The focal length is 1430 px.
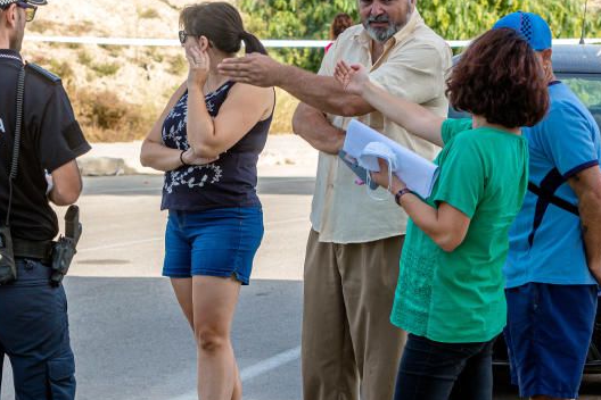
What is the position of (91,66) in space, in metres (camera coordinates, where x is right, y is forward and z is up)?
(-4.57, 31.05, 2.93)

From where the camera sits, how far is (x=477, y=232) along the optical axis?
166 inches

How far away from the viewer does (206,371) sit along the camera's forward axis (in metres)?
5.55

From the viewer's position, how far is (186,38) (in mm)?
5531

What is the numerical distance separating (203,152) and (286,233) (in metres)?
7.73

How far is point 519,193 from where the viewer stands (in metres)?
4.30

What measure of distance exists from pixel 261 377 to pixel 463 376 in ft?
10.9

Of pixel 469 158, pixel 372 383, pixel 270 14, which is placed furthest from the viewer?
pixel 270 14

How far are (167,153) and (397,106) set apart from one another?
115cm

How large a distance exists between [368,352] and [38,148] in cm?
152

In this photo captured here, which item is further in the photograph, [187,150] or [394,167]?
[187,150]

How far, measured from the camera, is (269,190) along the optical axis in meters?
17.2

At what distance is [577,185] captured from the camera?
4633mm

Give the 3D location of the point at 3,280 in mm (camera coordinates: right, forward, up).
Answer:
(-915, 4381, -249)

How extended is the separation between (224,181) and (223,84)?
385mm

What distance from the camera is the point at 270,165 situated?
21.2 meters

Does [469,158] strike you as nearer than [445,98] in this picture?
Yes

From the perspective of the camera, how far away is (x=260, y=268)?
11209 mm

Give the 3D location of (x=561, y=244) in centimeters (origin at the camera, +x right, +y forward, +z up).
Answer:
(84, 465, -14)

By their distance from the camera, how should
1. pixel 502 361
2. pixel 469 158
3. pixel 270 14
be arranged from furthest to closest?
pixel 270 14
pixel 502 361
pixel 469 158

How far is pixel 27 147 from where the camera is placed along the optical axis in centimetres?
444

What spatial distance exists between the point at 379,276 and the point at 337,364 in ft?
1.46

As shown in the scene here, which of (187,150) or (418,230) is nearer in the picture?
(418,230)
